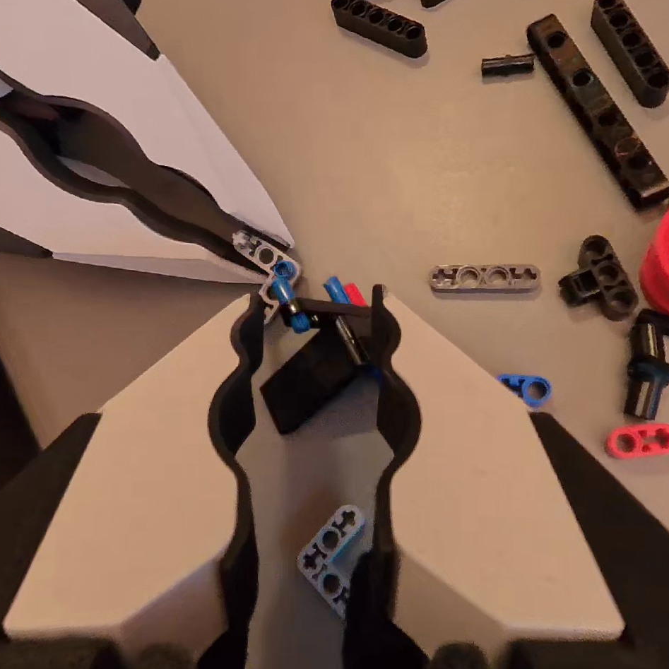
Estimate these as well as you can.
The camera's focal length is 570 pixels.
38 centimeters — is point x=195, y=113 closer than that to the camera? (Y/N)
Y.
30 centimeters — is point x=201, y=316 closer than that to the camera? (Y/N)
Y.
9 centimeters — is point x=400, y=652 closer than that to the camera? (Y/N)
N.
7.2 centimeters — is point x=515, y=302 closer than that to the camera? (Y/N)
N.
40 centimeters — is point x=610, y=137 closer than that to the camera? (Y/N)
Y.
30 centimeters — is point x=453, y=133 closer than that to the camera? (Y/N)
Y.
